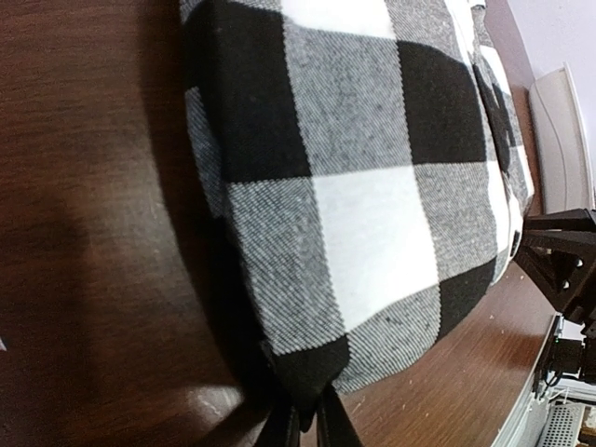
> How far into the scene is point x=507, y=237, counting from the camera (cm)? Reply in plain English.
11.6 cm from the camera.
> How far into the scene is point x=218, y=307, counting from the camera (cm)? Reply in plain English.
8.6 cm from the camera.
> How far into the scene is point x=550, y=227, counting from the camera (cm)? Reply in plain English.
19.4 cm from the camera.
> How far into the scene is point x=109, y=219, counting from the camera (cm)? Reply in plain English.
6.8 cm from the camera.
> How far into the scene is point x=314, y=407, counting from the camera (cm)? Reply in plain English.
8.1 cm from the camera.
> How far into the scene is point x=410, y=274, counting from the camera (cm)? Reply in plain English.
8.8 cm from the camera.
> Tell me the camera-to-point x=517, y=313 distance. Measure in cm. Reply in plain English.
Maybe 26.9 cm.
